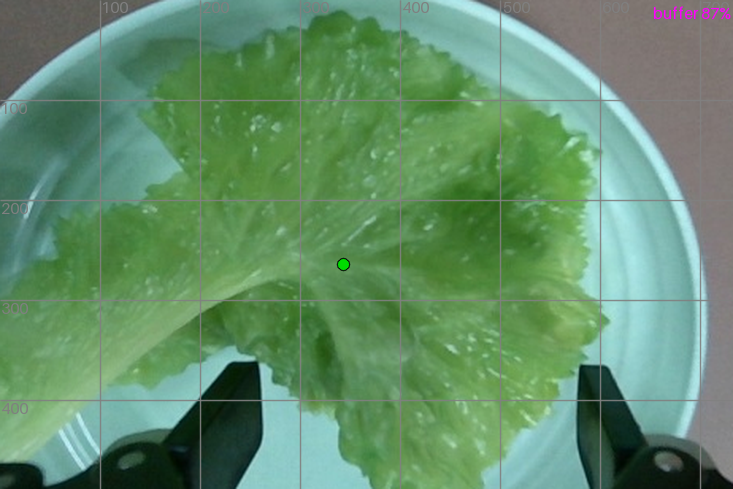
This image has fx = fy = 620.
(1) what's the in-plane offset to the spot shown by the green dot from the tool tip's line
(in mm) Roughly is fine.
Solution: 18 left, 40 up
